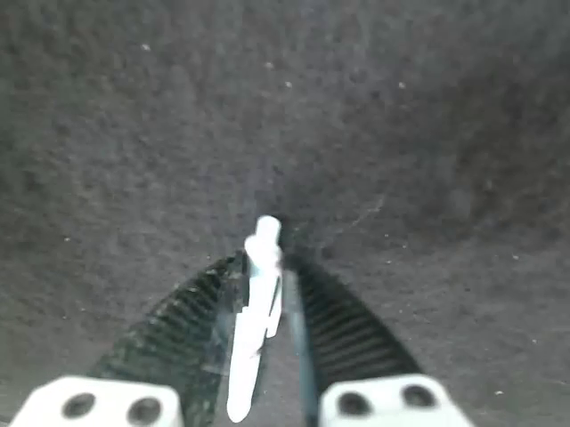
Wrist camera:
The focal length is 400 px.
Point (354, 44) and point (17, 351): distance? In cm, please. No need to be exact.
About 21 cm.

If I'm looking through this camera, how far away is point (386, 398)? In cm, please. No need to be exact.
About 8 cm.

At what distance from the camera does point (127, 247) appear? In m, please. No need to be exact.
About 0.13 m.

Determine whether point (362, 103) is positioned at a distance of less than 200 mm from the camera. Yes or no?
Yes.

